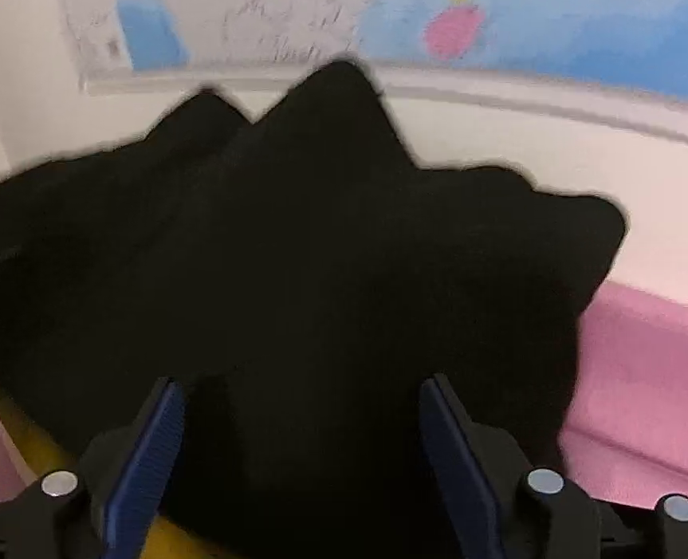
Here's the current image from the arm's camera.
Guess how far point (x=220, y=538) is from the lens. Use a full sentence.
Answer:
Looking through the camera, point (x=220, y=538) is about 11.8 centimetres away.
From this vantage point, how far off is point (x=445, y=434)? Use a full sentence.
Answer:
The depth at point (x=445, y=434) is 9.7 centimetres.
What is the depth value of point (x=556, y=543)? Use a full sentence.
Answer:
The estimated depth of point (x=556, y=543) from the camera is 5.9 centimetres.
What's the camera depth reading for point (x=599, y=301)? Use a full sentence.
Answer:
Along the camera's viewing axis, point (x=599, y=301) is 24.4 centimetres out.
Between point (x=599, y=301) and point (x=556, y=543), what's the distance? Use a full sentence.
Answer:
The distance of point (x=599, y=301) from point (x=556, y=543) is about 21.6 centimetres.
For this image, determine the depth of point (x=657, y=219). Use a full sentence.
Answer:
From the viewpoint of this photo, point (x=657, y=219) is 20.6 centimetres away.
